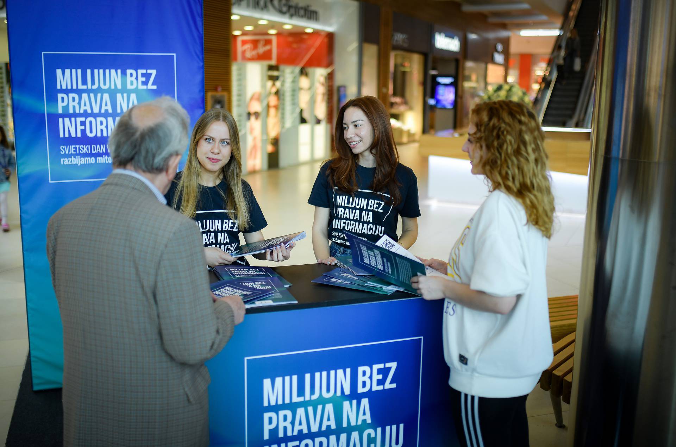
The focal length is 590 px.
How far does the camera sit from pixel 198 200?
2.49 m

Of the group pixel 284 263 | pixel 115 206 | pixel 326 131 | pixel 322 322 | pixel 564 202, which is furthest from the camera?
pixel 326 131

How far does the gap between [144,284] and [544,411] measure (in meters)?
2.52

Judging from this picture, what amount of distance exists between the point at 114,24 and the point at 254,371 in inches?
77.2

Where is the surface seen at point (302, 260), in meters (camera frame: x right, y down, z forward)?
(-0.35, 0.37, 5.84)

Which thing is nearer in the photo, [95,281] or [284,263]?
[95,281]

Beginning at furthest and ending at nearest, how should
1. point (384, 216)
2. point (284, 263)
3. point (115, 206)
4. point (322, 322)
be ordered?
1. point (284, 263)
2. point (384, 216)
3. point (322, 322)
4. point (115, 206)

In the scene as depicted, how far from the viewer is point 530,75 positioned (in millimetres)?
33844

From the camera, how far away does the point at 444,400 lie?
2215 mm

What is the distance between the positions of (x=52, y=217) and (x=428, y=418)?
147cm

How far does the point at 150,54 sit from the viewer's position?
302 centimetres

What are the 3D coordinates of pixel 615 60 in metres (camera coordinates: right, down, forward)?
(0.89, -0.52, 1.90)

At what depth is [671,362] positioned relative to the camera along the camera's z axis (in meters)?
1.86

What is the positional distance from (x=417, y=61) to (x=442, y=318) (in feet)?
59.7

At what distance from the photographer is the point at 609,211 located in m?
1.93

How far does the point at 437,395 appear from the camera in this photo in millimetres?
2195

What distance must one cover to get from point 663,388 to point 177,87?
255 centimetres

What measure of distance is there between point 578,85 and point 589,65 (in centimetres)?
45

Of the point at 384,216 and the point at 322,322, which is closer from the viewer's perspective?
the point at 322,322

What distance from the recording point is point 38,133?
9.57 ft

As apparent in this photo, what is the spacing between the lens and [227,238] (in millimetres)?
2572

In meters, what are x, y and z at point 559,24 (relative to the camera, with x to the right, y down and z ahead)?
(7.91, -7.10, 21.17)

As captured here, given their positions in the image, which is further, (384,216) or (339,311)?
(384,216)
